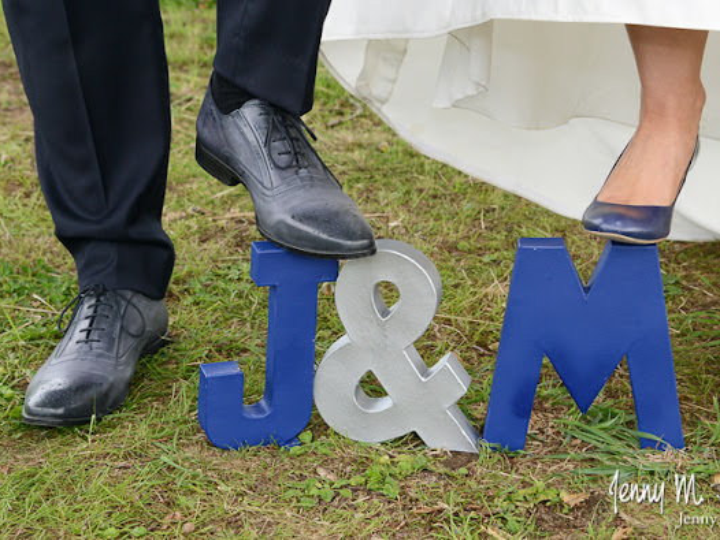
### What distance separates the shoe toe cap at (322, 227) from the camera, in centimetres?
Approximately 130 centimetres.

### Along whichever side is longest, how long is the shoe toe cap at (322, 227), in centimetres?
It comes to about 10 centimetres.

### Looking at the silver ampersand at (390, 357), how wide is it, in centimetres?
Something like 13 centimetres.

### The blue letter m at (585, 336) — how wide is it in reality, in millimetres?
Around 156 millimetres, I'd say.

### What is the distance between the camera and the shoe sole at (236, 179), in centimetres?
141 centimetres, roughly.

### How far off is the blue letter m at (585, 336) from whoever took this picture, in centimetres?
The blue letter m at (585, 336) sits about 132 centimetres away.

